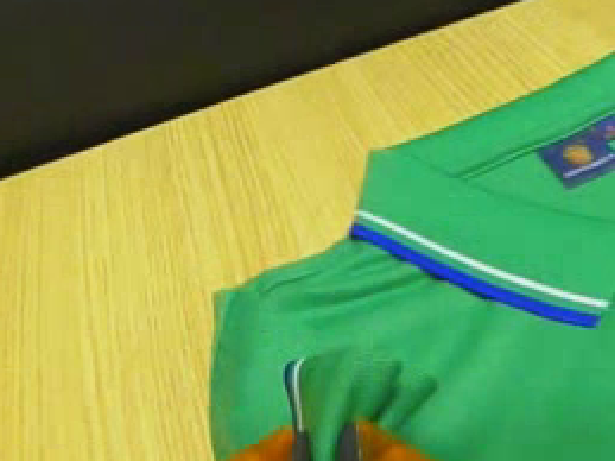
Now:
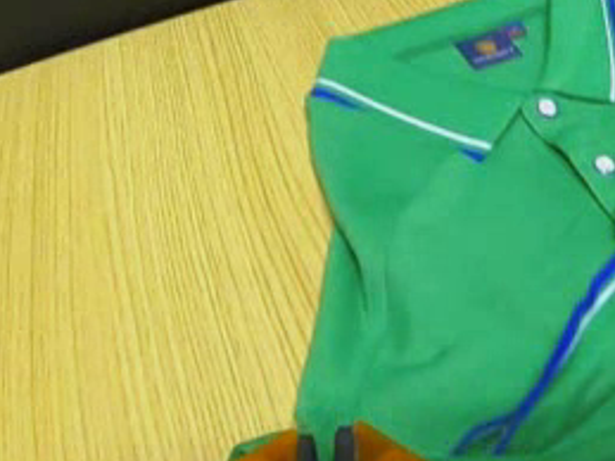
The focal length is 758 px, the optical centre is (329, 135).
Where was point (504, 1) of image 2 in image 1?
[592, 88]
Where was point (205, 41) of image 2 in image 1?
[208, 150]
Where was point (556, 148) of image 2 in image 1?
out of view
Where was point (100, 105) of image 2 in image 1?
[80, 238]
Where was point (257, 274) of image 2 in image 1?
out of view
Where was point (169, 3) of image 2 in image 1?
[166, 97]
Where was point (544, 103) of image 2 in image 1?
out of view
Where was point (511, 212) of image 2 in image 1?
out of view
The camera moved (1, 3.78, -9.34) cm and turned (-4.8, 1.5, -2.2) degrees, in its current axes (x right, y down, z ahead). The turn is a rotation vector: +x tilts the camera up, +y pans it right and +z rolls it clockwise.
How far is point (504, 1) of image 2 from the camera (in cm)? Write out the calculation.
In image 1: (592, 88)
Lens distortion: too large to triangulate
Depth by eye: about 39.9 cm
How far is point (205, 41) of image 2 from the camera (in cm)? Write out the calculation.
In image 1: (208, 150)
Lens distortion: too large to triangulate
Depth by eye: about 43.4 cm
